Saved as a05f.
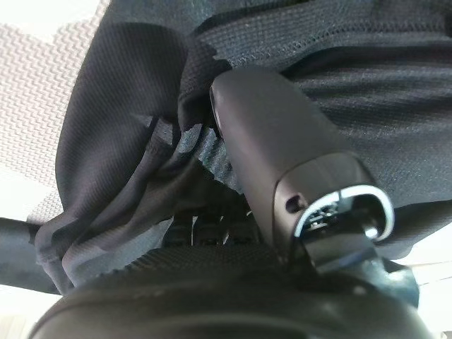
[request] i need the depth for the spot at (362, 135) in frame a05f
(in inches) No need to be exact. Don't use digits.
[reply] Four inches.
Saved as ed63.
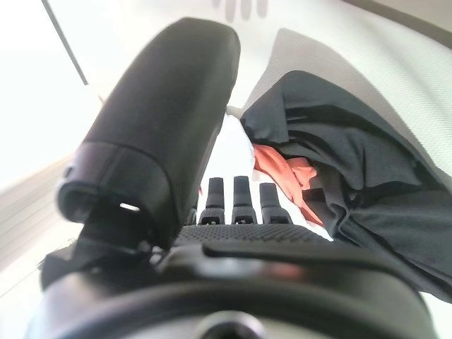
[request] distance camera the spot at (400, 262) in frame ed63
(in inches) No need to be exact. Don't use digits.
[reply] Eleven inches.
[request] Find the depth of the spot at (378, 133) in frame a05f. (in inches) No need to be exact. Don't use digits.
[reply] Four inches.
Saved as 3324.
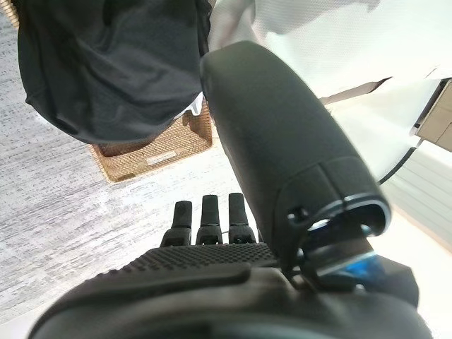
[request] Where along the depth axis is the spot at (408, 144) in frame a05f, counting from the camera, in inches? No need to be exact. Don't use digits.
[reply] Five inches.
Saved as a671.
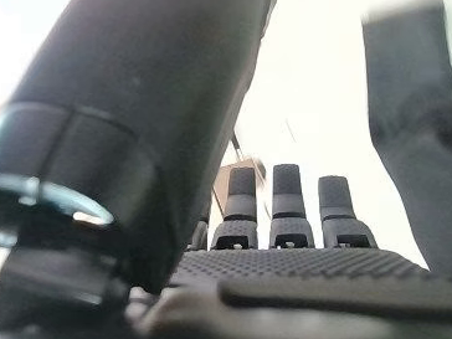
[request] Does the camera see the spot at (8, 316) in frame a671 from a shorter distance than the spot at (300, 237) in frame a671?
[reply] Yes.
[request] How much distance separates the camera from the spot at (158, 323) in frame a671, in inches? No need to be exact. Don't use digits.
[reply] Two inches.
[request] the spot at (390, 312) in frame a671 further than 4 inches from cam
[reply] No.
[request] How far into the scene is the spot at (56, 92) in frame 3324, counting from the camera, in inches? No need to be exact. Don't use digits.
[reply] Fifteen inches.
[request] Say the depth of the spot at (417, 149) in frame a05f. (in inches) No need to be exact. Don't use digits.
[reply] Five inches.
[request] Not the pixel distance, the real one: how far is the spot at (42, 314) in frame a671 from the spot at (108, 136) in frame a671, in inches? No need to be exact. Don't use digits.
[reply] One inch.
